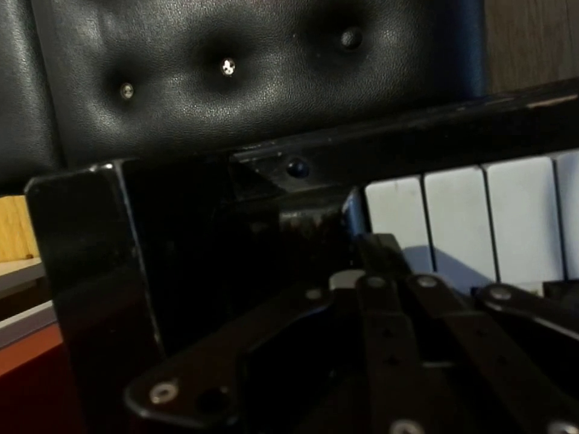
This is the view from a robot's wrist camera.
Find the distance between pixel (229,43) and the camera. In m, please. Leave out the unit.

0.474

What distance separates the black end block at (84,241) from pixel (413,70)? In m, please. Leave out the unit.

0.362

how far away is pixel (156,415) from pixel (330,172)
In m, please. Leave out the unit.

0.140

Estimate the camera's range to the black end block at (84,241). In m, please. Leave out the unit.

0.154

